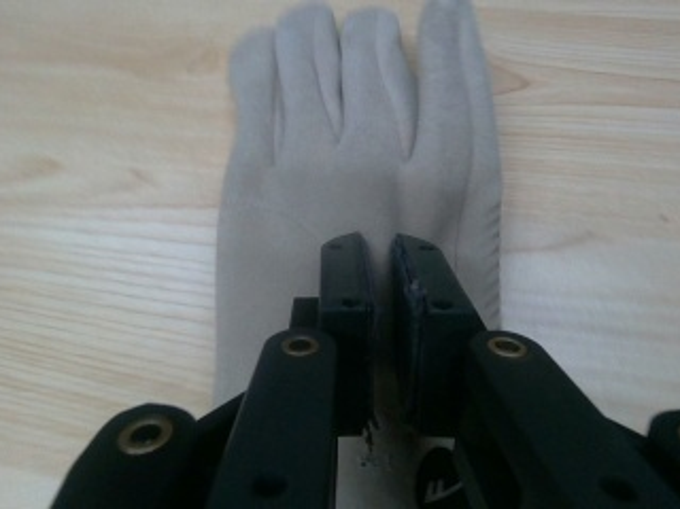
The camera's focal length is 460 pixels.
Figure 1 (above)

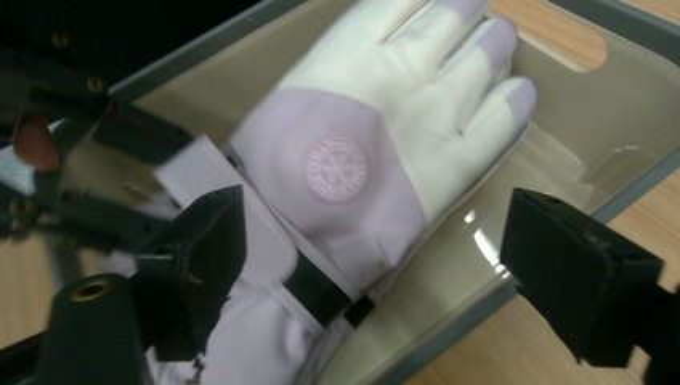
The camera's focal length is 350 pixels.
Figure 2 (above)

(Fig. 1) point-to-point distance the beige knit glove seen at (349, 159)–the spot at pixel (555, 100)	8.2 cm
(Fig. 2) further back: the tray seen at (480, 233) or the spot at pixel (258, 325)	The tray seen at (480, 233)
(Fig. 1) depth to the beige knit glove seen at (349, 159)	13.9 cm
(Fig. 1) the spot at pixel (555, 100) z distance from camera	16.4 cm
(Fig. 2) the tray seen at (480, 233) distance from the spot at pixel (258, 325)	13.6 cm
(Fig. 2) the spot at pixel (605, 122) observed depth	18.6 cm
